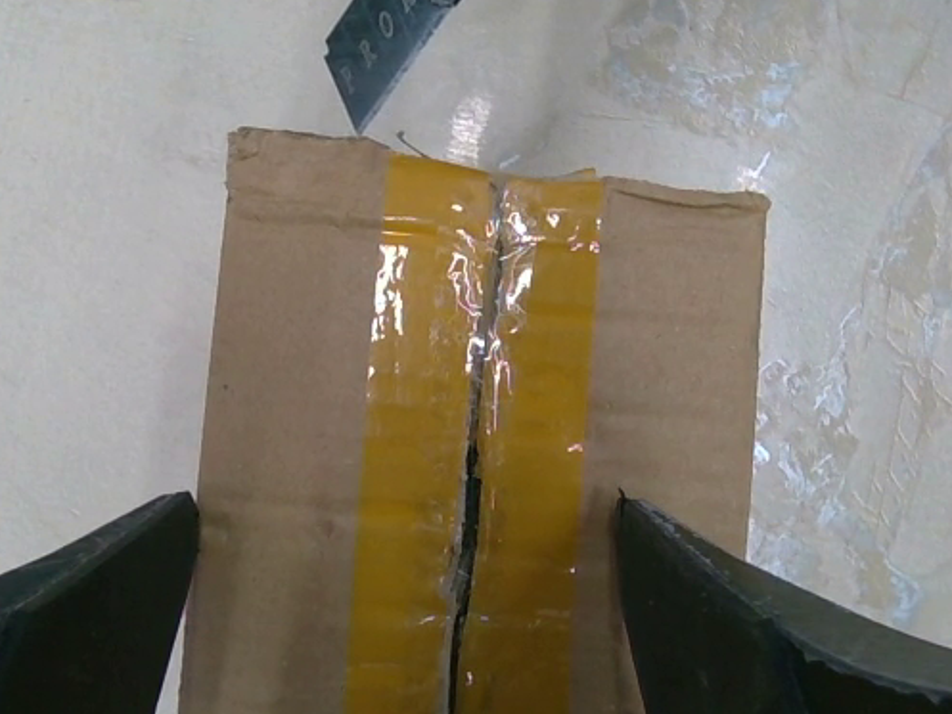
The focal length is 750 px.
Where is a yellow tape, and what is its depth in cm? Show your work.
Location: (437, 203)
Opposite edges: (360, 498), (459, 508)
Span in pixels = sqrt((459 - 360)**2 + (508 - 498)**2) = 100 px
Real span ~ 2.0 cm
Depth = focal length * real span / span in pixels = 750 * 2.0 / 100 = 15.0 cm
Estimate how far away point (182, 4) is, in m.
0.30
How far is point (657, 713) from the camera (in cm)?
12.0
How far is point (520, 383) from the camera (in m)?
0.15
